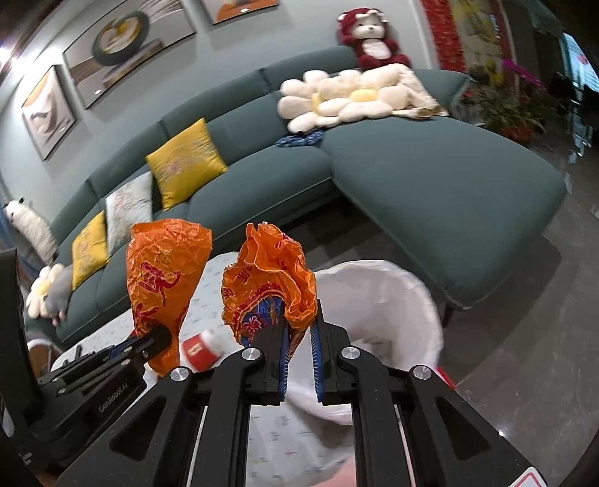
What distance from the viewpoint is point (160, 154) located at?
109.8 centimetres

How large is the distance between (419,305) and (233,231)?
2.575ft

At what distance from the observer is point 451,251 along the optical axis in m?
0.447

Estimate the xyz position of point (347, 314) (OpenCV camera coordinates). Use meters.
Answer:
(0.098, 0.131, 0.468)

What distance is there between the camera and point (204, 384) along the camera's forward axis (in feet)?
0.217

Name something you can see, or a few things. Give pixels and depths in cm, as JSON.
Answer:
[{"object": "white bag", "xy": [378, 296], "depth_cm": 40.7}]

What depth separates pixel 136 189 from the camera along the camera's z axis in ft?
3.558

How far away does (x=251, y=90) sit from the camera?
1.193m

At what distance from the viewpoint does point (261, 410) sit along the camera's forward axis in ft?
0.927

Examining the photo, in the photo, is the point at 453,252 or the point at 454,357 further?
the point at 454,357

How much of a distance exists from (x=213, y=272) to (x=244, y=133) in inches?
40.08

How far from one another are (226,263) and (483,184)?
74.6 centimetres

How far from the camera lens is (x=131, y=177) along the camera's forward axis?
3.857 feet

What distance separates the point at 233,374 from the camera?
0.065 m

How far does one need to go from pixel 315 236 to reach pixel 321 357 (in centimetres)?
111.9

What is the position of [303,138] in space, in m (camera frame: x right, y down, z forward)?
(0.012, -0.557, 1.051)

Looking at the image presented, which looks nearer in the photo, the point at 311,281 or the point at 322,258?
the point at 311,281

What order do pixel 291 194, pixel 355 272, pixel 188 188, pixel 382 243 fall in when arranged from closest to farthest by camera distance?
pixel 355 272, pixel 291 194, pixel 382 243, pixel 188 188
